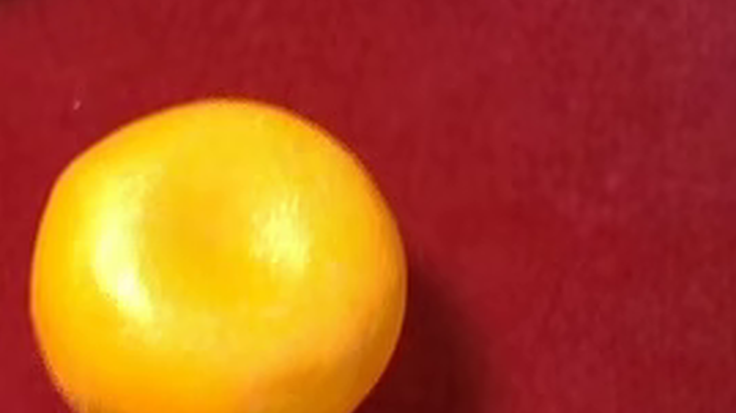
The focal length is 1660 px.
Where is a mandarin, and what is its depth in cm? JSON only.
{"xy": [222, 285], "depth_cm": 30.5}
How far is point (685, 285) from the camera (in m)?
0.37
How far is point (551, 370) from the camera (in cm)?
35.8
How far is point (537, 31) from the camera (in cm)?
39.2
